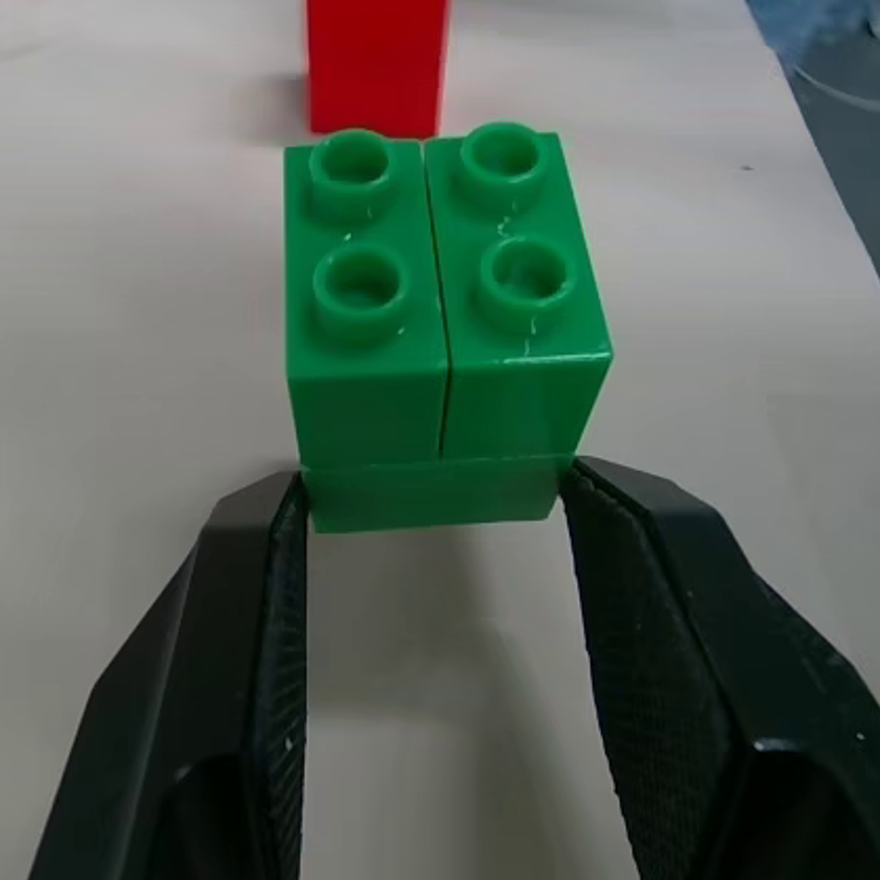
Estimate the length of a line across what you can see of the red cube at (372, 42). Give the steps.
Real size ≈ 2.8 cm
Opposite edges: (309, 42), (444, 42)
Size in the image = 444 − 309 = 135 px
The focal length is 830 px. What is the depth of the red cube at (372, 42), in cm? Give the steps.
Distance = focal length × real size ÷ size in the image = 830 × 2.8 ÷ 135 = 17.2 cm
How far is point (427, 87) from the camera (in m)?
0.176
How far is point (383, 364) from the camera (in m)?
0.085
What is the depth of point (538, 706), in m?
0.105
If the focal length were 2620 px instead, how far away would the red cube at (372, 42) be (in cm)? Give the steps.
Distance = focal length × real size ÷ size in the image = 2620 × 2.8 ÷ 135 = 54.3 cm
